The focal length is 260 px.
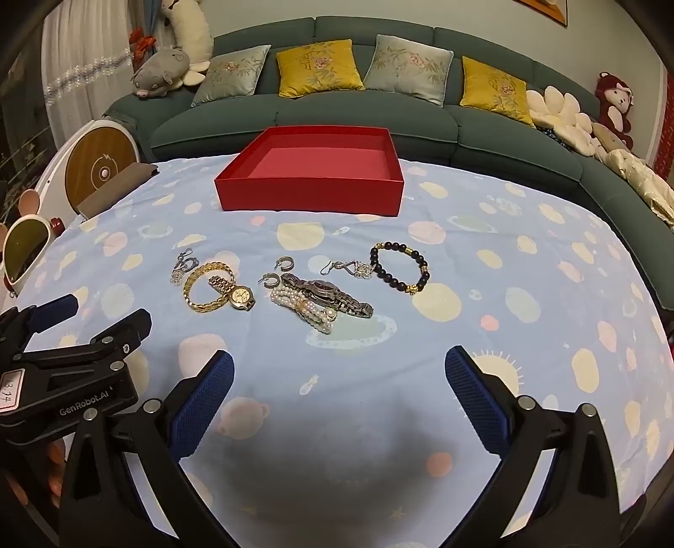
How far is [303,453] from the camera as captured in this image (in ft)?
0.466

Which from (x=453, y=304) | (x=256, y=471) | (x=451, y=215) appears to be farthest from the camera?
(x=451, y=215)

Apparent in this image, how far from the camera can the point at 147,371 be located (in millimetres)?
172

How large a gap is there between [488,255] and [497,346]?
0.403 feet

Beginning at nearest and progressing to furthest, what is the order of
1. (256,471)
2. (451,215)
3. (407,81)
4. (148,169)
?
(256,471) < (451,215) < (148,169) < (407,81)

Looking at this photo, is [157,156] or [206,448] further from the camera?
[157,156]

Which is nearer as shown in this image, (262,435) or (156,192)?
(262,435)

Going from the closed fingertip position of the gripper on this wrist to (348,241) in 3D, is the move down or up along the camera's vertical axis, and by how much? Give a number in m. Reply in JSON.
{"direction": "up", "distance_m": 0.071}

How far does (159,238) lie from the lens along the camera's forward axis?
11.62 inches

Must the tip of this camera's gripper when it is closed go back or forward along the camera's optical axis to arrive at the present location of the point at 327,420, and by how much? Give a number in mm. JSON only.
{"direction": "forward", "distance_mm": 30}

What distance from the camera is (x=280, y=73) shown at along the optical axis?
3.434 ft

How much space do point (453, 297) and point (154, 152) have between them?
142.1cm

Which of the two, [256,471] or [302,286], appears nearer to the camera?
[256,471]

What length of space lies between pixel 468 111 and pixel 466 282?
1061mm

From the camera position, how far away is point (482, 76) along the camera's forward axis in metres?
0.894

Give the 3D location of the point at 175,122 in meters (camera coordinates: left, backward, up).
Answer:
(0.777, -0.912, 0.724)

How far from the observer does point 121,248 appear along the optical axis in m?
0.283

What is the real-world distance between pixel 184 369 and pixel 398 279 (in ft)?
0.695

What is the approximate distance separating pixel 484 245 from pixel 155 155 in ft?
4.690

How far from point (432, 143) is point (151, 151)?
51.76 inches

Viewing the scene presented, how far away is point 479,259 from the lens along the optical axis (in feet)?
0.875

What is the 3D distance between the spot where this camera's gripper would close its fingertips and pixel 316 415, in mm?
72

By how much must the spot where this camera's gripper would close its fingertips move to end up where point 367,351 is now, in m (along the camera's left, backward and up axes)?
(-0.023, -0.067, -0.024)

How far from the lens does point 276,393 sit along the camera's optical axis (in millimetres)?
172

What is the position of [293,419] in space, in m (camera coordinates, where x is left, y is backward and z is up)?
(0.031, -0.159, -0.102)

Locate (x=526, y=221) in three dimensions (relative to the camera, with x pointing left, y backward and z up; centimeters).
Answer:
(-30.0, -32.6, 8.3)

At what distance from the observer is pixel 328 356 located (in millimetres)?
194
